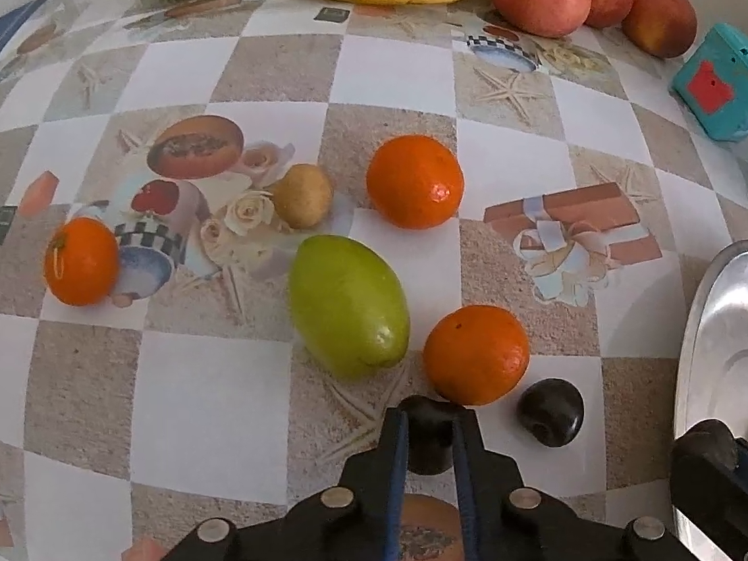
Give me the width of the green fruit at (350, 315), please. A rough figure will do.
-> 4 centimeters.
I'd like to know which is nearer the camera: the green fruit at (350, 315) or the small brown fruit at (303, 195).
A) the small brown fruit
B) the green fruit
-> B)
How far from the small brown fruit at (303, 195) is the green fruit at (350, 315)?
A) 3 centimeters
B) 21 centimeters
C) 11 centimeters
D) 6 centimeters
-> D)
